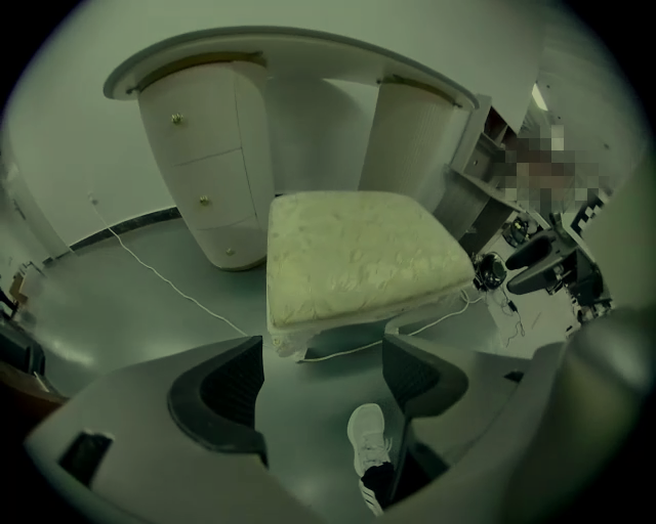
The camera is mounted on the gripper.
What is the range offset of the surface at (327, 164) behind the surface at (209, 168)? Compared with the surface at (209, 168), the surface at (327, 164) is farther from the lens by 43.5 cm.
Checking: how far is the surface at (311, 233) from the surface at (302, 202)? The distance of the surface at (311, 233) from the surface at (302, 202) is about 8.6 cm.
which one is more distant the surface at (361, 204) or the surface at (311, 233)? Looking at the surface at (361, 204) and the surface at (311, 233), the one further back is the surface at (361, 204).
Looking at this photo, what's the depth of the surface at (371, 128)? The distance from the camera to the surface at (371, 128) is 44.6 cm.
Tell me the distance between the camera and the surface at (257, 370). The camera sees the surface at (257, 370) at a depth of 7.3 cm.
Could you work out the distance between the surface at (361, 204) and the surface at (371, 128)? The surface at (371, 128) lies at a distance from the surface at (361, 204) of about 42.8 cm.
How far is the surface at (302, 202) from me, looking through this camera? In camera coordinates, the surface at (302, 202) has a depth of 26.6 cm.
